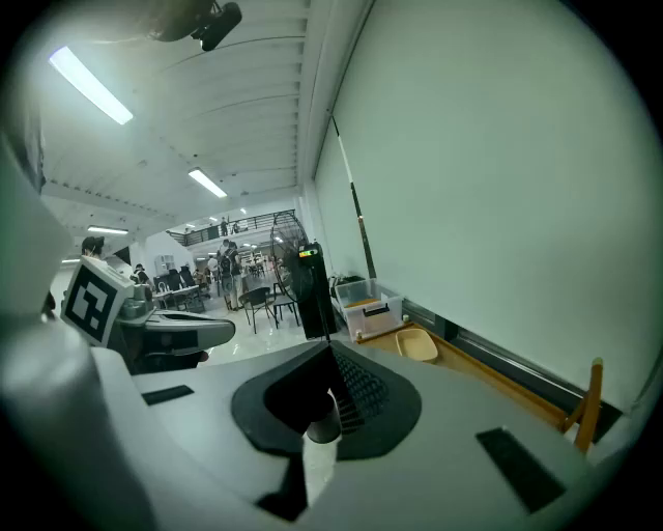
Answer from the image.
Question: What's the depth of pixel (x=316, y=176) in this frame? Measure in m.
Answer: It's roughly 2.763 metres from the lens.

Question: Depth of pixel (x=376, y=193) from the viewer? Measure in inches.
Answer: Maybe 42.0 inches.

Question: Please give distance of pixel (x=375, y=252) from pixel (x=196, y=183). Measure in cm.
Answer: Around 353.4 centimetres.

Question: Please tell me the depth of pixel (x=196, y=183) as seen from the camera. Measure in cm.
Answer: 235.5 centimetres.

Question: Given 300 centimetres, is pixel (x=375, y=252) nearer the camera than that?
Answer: Yes.

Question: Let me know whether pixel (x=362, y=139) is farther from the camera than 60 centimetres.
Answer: Yes.

